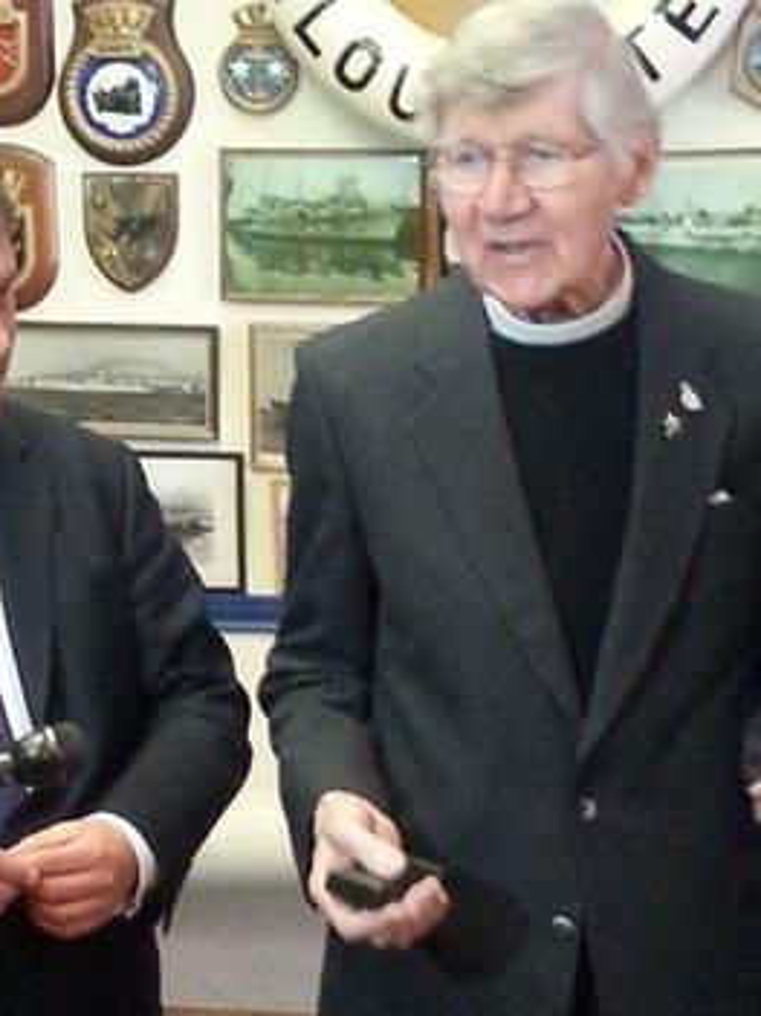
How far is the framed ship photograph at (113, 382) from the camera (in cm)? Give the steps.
Opposite edges: (8, 381), (219, 388)
Physical size ≈ 34.2 cm
Apparent size = √((219 - 8)² + (388 - 381)²) = 211 px
Focal length ≈ 2010 px
Distance = focal length × physical size / apparent size = 2010 × 34.2 / 211 = 325.8 cm
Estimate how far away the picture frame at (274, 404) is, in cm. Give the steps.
Opposite edges: (280, 323), (280, 470)
Physical size ≈ 23.5 cm
Apparent size = 470 - 323 = 147 px
Distance = focal length × physical size / apparent size = 2010 × 23.5 / 147 = 321.3 cm
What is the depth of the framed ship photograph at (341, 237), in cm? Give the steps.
Opposite edges: (219, 227), (436, 227)
Physical size ≈ 33.8 cm
Apparent size = 436 - 219 = 217 px
Distance = focal length × physical size / apparent size = 2010 × 33.8 / 217 = 313.1 cm
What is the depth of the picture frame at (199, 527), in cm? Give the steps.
Opposite edges: (213, 451), (213, 591)
Physical size ≈ 22.7 cm
Apparent size = 591 - 451 = 140 px
Distance = focal length × physical size / apparent size = 2010 × 22.7 / 140 = 325.9 cm
